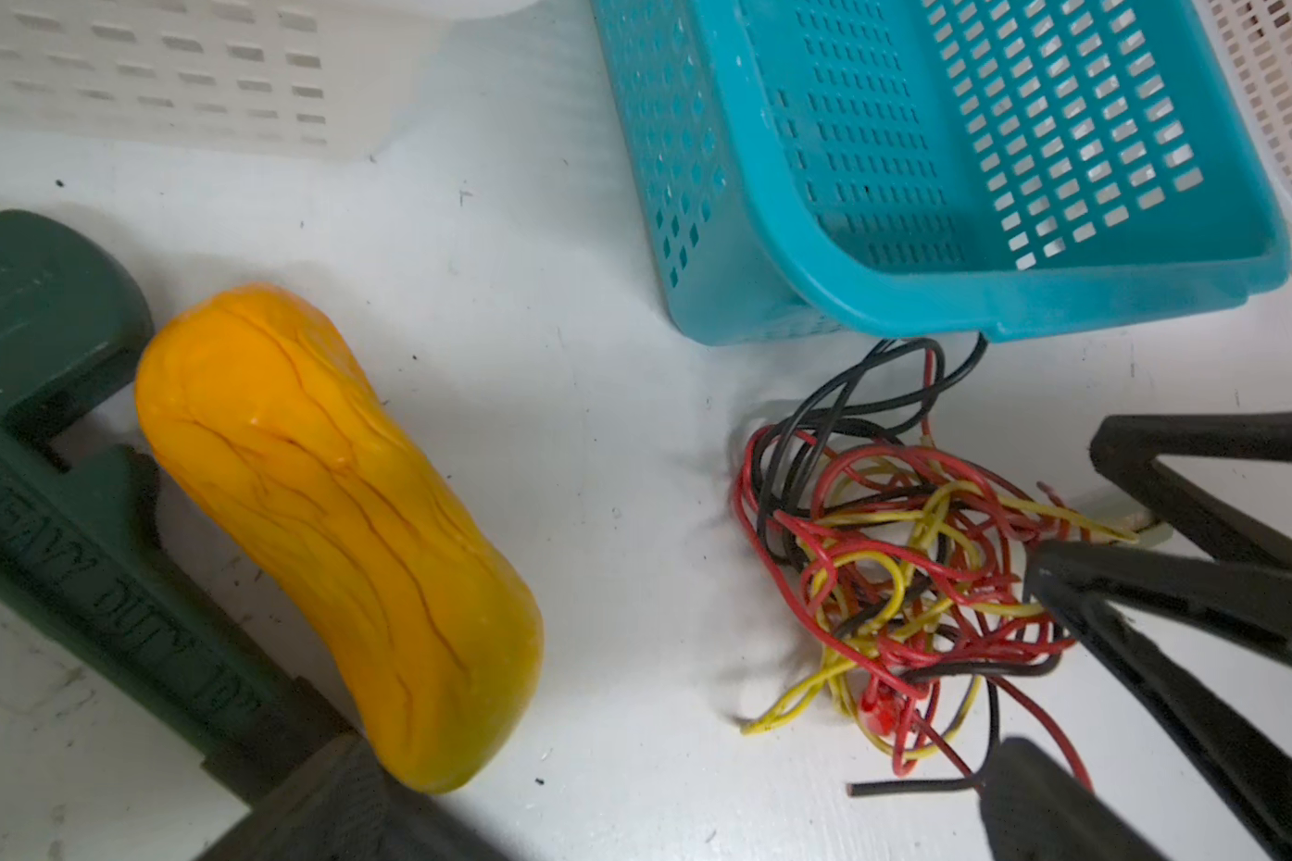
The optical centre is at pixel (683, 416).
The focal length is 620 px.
Question: how far is the orange-yellow wrinkled grip from the camera along each axis (x right, y down, z forward)? give three numbers in inches.
Answer: [-3.4, 0.1, 5.1]

